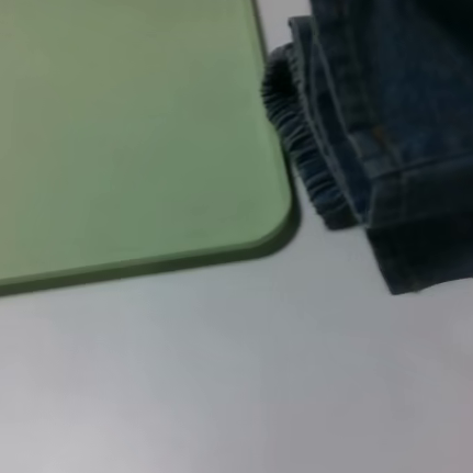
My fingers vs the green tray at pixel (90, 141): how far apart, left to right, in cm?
8 to the left
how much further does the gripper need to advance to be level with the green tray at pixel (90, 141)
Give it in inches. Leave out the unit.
11
